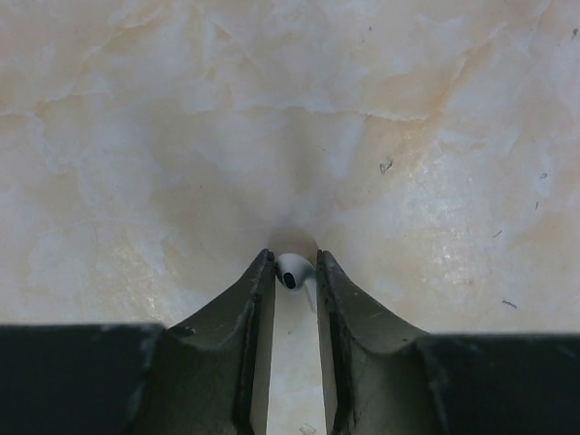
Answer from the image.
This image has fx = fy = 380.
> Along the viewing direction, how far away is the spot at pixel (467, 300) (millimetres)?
161 mm
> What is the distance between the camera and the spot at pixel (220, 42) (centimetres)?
13.6 cm
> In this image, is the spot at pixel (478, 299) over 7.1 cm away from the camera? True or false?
True
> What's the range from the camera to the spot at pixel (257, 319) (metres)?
0.084 m
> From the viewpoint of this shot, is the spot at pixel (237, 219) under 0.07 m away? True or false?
False
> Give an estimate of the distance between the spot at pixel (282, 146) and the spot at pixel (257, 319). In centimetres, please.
7.8 cm
